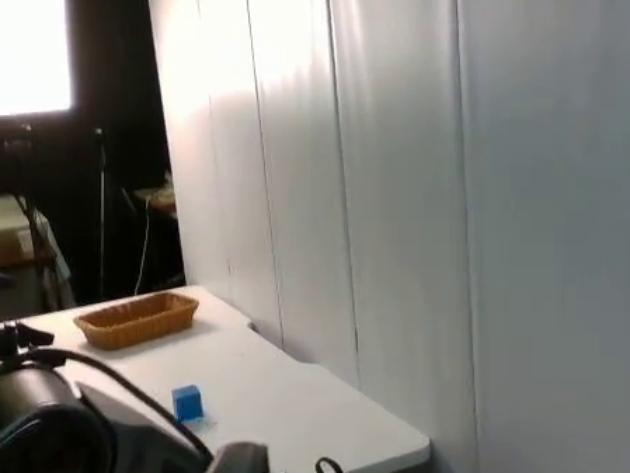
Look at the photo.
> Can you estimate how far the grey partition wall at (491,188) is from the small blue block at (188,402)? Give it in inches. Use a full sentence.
The segment joining the small blue block at (188,402) and the grey partition wall at (491,188) has a length of 31.4 inches.
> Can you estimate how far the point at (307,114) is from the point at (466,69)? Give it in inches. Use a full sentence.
The segment joining the point at (466,69) and the point at (307,114) has a length of 22.0 inches.
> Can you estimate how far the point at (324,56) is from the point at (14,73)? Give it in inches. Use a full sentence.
The segment joining the point at (14,73) and the point at (324,56) has a length of 101.2 inches.
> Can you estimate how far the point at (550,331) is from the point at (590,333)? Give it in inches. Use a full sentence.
The segment joining the point at (590,333) and the point at (550,331) has a length of 2.8 inches.
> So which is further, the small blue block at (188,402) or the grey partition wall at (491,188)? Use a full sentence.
Of the two, the small blue block at (188,402) and the grey partition wall at (491,188), the farther is the small blue block.
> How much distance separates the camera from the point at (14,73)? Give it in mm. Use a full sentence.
The estimated depth of the point at (14,73) from the camera is 3720 millimetres.
